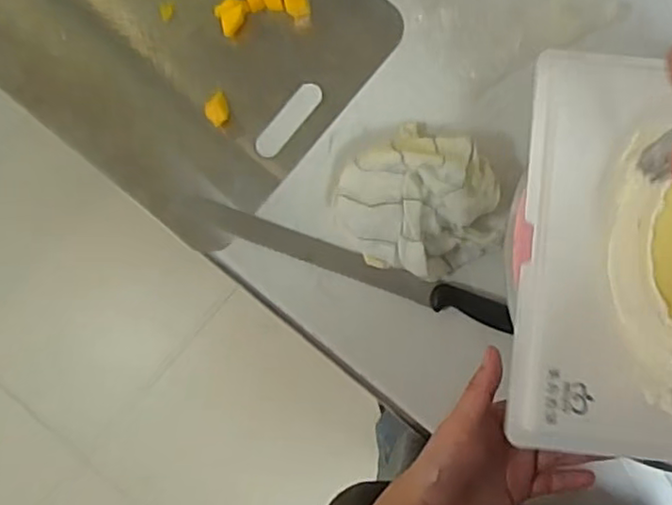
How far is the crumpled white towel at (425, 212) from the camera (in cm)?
57.2
